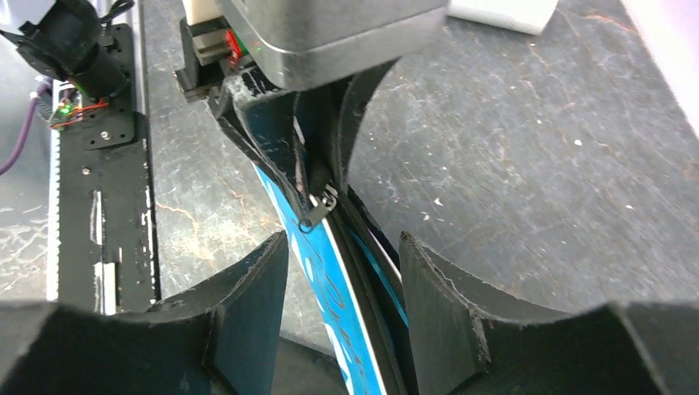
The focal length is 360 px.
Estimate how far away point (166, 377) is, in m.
0.055
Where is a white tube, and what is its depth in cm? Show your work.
Pixel: (520, 16)
Opposite edges: (457, 17), (550, 17)
Apparent size = 550 − 457 = 93 px
Physical size ≈ 12.1 cm
Depth = focal length × physical size ÷ apparent size = 360 × 12.1 ÷ 93 = 46.8 cm
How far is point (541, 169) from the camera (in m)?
0.450
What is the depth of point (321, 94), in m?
0.156
